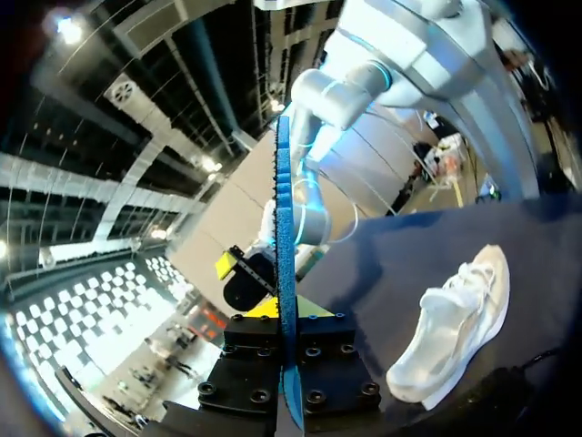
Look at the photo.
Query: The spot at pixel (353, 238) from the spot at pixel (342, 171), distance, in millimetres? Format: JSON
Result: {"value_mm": 1579}
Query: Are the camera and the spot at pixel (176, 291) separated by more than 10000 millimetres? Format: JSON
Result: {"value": false}
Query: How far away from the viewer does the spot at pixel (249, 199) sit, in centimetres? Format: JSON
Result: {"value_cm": 231.6}
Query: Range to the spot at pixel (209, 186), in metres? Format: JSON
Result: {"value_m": 7.052}
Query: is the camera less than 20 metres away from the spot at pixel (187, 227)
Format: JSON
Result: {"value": true}
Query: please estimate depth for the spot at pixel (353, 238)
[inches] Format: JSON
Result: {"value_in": 36.3}
